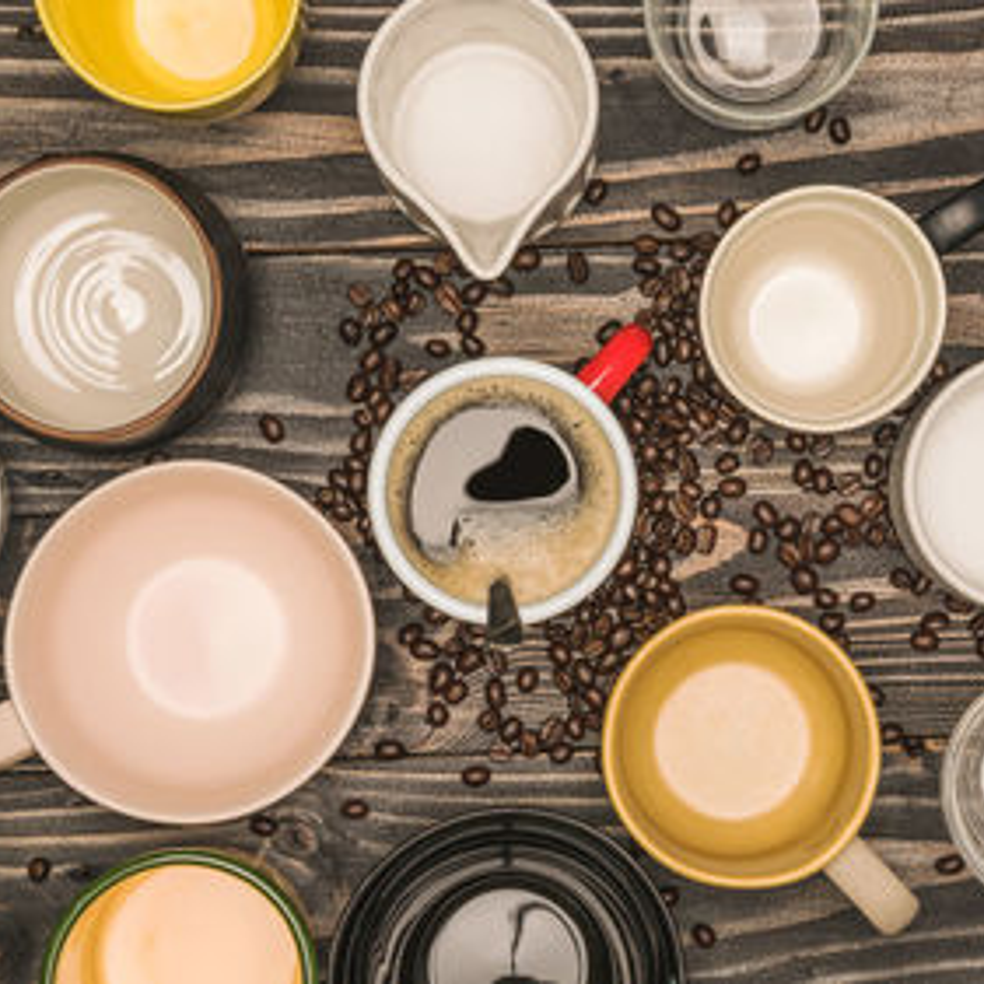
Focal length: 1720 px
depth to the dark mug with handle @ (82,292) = 555 millimeters
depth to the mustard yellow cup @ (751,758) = 557 millimeters
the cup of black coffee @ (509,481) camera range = 548 millimeters
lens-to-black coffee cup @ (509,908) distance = 548 millimeters
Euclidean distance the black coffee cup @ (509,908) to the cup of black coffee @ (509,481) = 136 millimeters
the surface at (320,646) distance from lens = 551 millimeters
